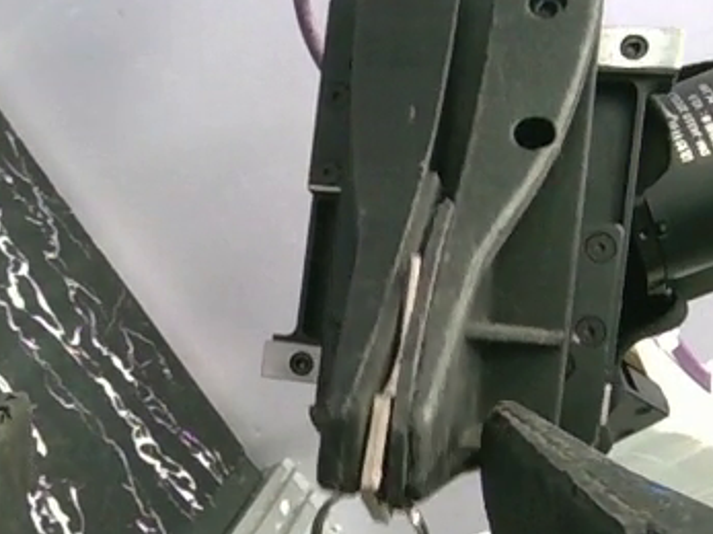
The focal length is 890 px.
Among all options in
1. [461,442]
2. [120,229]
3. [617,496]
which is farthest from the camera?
[120,229]

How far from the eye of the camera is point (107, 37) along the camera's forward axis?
81.8 centimetres

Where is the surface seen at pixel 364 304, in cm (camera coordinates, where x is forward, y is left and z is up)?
(14.2, -0.1, -0.6)

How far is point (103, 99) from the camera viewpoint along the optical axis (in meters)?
0.835

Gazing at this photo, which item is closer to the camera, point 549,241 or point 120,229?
point 549,241

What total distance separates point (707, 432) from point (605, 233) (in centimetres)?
22.8

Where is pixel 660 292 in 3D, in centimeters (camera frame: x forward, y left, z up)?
(29.6, -9.7, -0.9)

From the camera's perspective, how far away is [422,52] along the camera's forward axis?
187mm

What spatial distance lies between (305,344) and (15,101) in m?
0.751

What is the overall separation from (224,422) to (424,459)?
2.538 feet

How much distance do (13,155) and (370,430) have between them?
0.769 metres

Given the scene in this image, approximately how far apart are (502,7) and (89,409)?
61.3 cm

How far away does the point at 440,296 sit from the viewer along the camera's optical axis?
0.141 meters

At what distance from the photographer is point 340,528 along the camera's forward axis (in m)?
0.921

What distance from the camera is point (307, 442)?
890 millimetres

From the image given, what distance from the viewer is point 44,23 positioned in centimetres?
82.9

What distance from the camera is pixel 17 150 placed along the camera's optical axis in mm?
820

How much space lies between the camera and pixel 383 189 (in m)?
0.165

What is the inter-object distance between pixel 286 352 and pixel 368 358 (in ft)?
0.269

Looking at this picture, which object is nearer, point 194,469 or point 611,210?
point 611,210

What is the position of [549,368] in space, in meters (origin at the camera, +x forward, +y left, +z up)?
(0.188, -0.039, -0.021)

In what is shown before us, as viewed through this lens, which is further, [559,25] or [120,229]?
[120,229]

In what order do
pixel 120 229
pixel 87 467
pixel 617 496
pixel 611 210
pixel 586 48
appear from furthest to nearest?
pixel 120 229 > pixel 87 467 > pixel 611 210 > pixel 586 48 > pixel 617 496
